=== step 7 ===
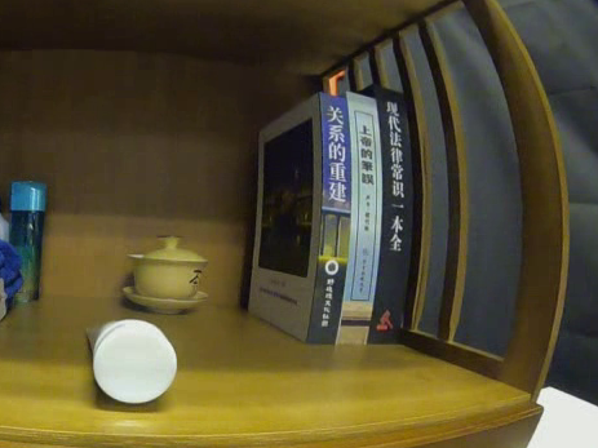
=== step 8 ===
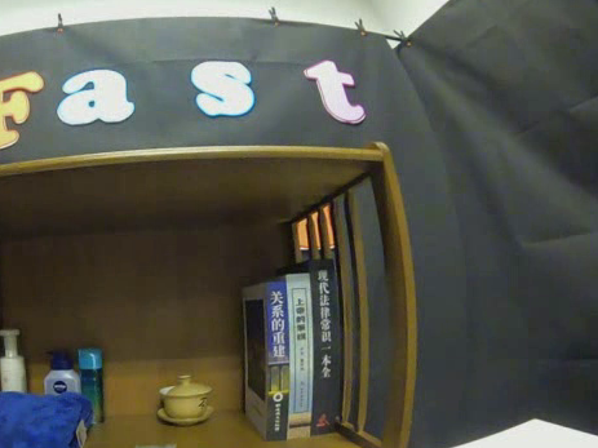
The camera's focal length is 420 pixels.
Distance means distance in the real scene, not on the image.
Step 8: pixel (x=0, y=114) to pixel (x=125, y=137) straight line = 15.4 inches.
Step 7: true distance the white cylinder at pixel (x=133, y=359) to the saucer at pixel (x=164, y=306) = 10.9 inches.
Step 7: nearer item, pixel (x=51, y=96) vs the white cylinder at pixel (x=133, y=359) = The white cylinder at pixel (x=133, y=359).
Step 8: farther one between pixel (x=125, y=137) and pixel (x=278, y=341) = Pixel (x=125, y=137).
